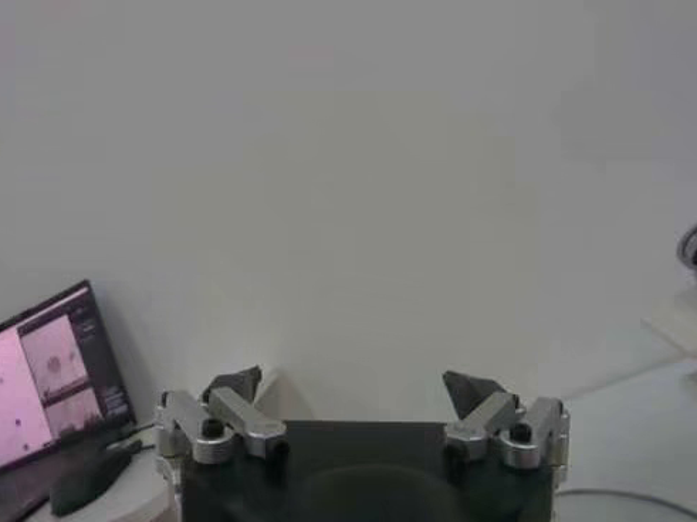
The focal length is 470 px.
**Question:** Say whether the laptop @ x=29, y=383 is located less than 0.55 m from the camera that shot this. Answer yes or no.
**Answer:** no

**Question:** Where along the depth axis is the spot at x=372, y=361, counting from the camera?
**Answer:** ~69.5 cm

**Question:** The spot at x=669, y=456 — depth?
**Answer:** ~47.5 cm

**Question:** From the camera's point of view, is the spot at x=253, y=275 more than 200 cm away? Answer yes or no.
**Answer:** no

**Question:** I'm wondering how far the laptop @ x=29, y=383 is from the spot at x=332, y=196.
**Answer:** ~63.7 cm

